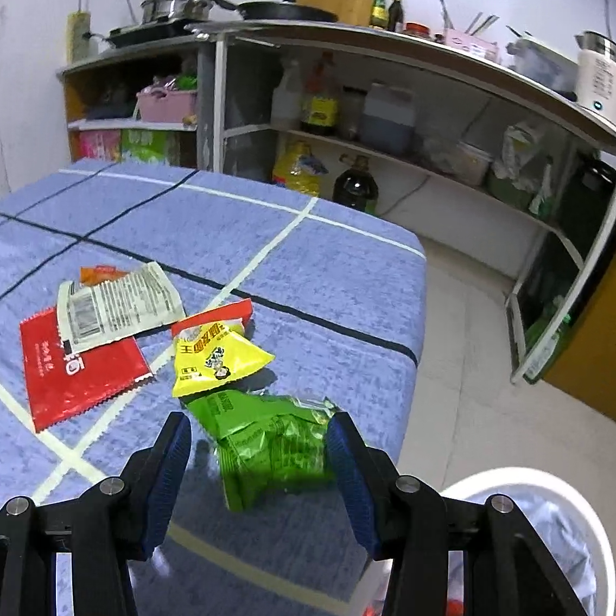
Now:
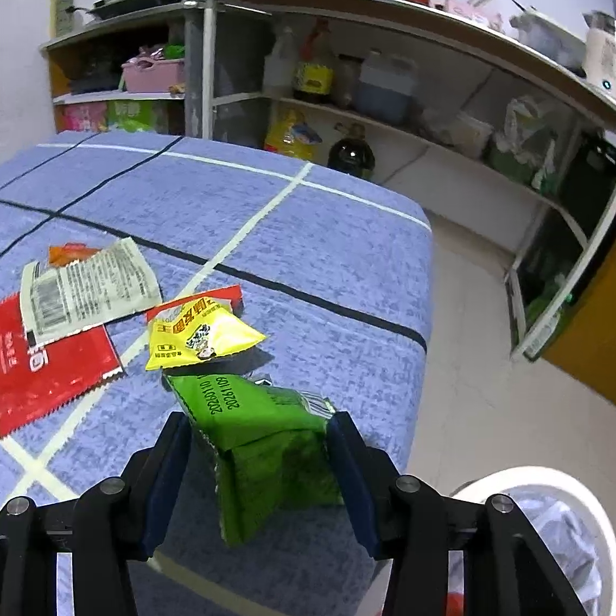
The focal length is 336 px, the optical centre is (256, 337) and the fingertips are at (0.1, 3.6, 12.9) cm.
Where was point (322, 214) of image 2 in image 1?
[325, 245]
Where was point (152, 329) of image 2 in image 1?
[176, 347]
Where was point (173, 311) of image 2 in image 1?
[193, 331]
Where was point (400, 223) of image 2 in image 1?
[396, 253]
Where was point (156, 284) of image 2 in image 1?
[180, 302]
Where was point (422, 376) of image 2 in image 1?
[413, 385]
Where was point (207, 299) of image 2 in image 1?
[220, 323]
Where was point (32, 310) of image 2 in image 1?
[68, 322]
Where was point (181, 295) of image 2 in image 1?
[202, 312]
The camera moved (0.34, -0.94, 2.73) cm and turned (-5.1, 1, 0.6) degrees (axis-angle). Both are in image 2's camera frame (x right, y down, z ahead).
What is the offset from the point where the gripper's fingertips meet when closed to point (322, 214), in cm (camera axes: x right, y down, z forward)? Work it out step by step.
In image 1: (325, 245)
Lens distortion: small
With the camera's turn undone = (325, 245) rotated by (5.1, -1, -0.6) degrees = (320, 212)
Shift in x = 320 - 322 = -2 px, too small to triangulate
Depth by eye: about 25.7 cm
Right of the camera: about 5.4 cm
Down from the camera: about -10.1 cm
From the fingertips = (right, down, depth) - fingertips = (5.4, -10.1, 25.7) - (0.1, 3.6, 12.9) = (5.3, -13.7, 12.8) cm
Between the fingers? no
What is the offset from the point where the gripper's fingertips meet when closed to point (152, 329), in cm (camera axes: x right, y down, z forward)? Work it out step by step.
In image 1: (176, 347)
Lens distortion: too large to triangulate
Depth by eye: about 15.3 cm
Right of the camera: about -4.9 cm
Down from the camera: about -0.4 cm
From the fingertips = (right, down, depth) - fingertips = (-4.9, -0.4, 15.3) - (0.1, 3.6, 12.9) = (-5.0, -4.0, 2.4) cm
Between the fingers? no
